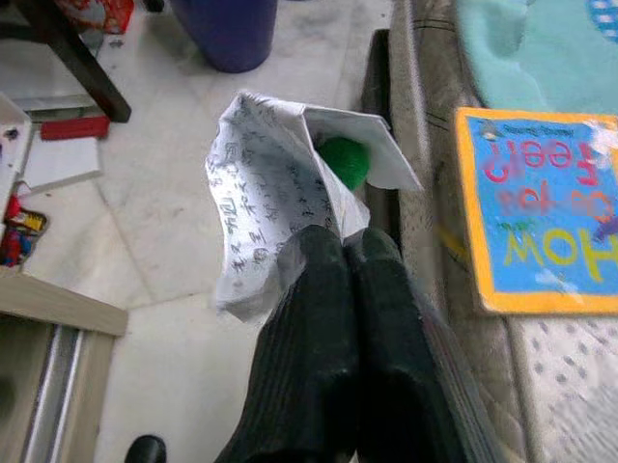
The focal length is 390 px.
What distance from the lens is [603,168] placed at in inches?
13.42

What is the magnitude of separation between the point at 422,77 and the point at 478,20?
8.7 cm

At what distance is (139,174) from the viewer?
2.820ft

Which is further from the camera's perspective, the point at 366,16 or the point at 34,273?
the point at 366,16

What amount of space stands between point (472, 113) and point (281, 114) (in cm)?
30.2

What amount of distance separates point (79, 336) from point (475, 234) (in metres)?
0.63

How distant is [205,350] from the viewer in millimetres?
730

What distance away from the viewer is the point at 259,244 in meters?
0.13

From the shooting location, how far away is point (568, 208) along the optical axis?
1.074ft

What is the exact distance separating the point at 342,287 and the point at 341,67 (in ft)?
3.19

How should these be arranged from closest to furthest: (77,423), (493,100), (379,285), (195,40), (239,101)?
(379,285)
(239,101)
(493,100)
(77,423)
(195,40)

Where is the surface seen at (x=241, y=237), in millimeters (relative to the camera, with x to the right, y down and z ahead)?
(-21, 3, 130)

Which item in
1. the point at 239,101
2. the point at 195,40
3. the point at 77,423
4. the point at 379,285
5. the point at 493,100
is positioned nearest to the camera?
the point at 379,285

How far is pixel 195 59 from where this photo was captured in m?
0.96

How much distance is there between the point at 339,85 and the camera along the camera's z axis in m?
0.93

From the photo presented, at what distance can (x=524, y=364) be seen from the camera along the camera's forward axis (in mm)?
298

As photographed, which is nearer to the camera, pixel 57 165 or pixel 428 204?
pixel 428 204

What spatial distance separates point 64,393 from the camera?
0.61 meters

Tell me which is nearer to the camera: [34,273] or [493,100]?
[493,100]

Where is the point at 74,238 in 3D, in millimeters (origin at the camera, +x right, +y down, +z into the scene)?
(-475, 20, 810)

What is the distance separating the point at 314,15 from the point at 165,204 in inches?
24.11

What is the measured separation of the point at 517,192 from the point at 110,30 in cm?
104.0

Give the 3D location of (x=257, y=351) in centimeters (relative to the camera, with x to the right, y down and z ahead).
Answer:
(-0.8, 2.0, 6.5)
